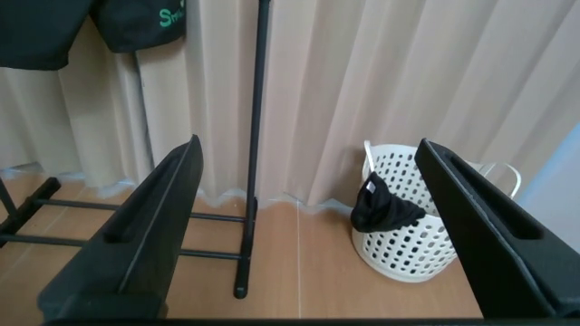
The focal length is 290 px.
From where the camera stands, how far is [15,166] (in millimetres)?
1121

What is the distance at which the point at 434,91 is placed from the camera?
91.9 centimetres

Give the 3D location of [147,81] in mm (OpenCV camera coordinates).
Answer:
(-410, -238, 855)

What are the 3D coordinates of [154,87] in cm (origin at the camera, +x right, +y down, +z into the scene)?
(-40.0, -22.6, 87.9)

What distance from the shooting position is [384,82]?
2.965ft

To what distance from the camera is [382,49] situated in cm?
85.7

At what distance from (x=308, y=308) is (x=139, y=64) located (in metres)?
0.850

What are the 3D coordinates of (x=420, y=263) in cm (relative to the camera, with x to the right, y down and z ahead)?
(40.0, 30.7, 87.8)

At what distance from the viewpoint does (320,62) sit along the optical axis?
0.891 metres

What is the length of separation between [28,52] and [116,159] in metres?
0.615

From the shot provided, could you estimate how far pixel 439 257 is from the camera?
0.861 m

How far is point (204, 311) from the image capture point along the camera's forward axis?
0.801m

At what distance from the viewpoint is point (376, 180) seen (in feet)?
2.647

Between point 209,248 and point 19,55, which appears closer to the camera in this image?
point 19,55

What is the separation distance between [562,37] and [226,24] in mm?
930

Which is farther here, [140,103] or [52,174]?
[52,174]

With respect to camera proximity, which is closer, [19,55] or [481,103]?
[19,55]

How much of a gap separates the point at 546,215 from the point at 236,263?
3.561 feet

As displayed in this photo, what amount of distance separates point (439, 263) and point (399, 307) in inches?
7.27

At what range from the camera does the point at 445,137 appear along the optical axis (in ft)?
3.336

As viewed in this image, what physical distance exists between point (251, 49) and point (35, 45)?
1.675 feet

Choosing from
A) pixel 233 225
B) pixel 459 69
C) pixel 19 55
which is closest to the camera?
pixel 19 55

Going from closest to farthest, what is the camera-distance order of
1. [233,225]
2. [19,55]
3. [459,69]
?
[19,55]
[459,69]
[233,225]
